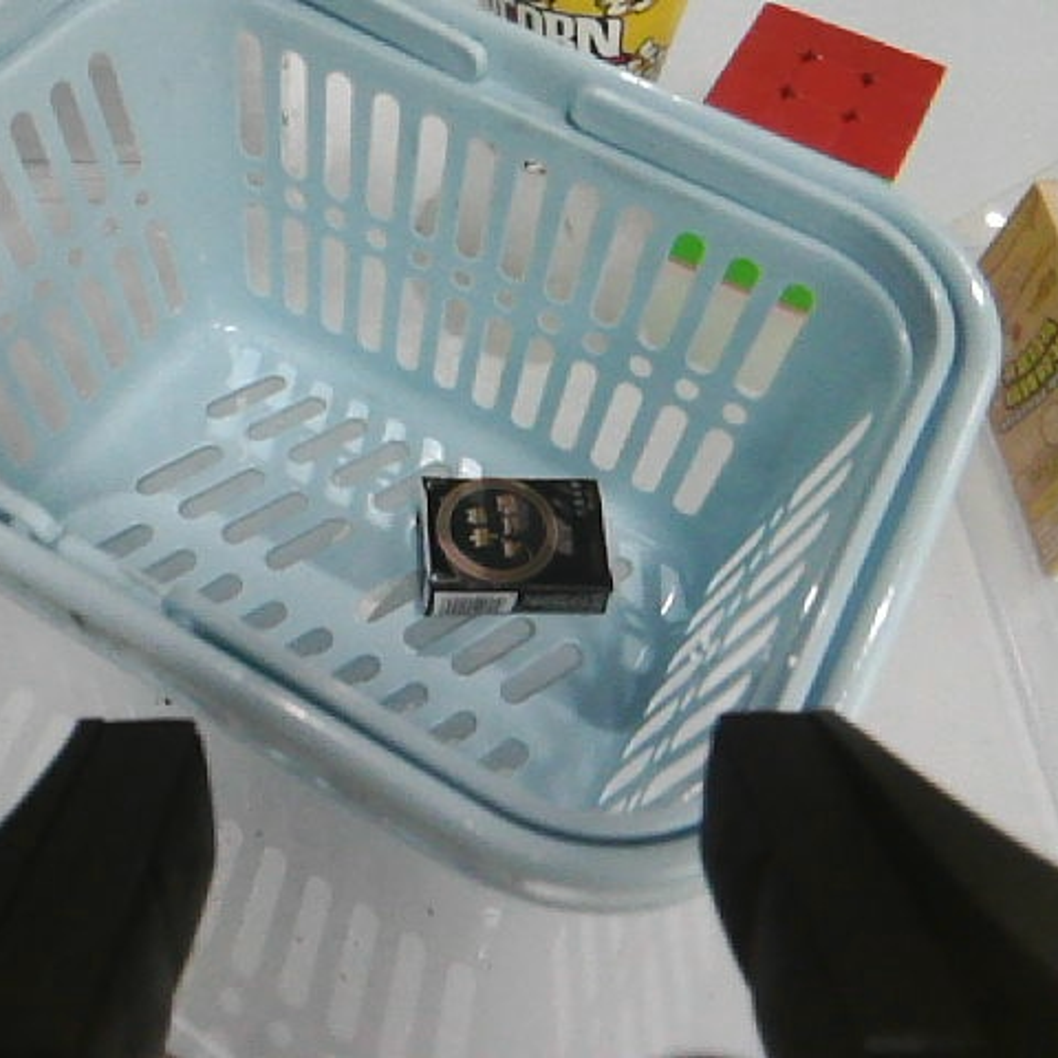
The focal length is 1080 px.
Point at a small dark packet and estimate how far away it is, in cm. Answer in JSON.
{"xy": [512, 543], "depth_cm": 41.8}
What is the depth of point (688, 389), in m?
0.392
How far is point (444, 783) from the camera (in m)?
0.220
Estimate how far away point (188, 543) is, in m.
0.440
